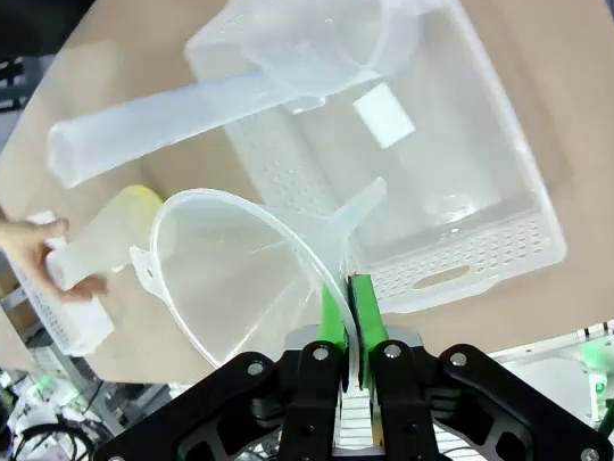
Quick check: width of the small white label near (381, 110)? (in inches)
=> 1.5 in
